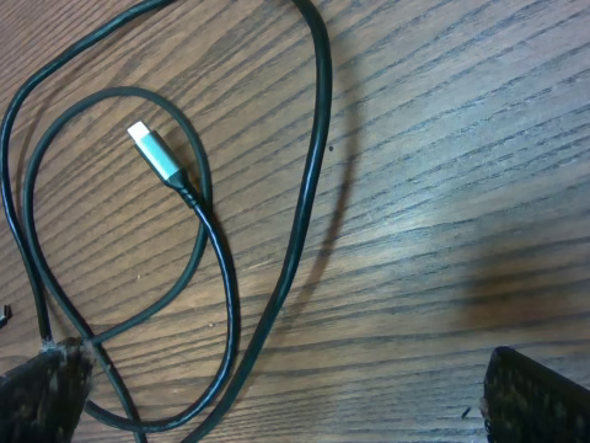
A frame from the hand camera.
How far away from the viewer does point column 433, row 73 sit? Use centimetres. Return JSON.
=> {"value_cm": 13.9}
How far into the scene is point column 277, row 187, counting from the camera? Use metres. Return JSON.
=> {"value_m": 0.164}
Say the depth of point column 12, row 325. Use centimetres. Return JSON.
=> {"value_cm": 23.6}
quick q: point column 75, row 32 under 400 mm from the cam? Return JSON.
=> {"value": true}
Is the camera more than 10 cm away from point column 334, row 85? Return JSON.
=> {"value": true}
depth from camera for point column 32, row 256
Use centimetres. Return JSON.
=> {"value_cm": 22.5}
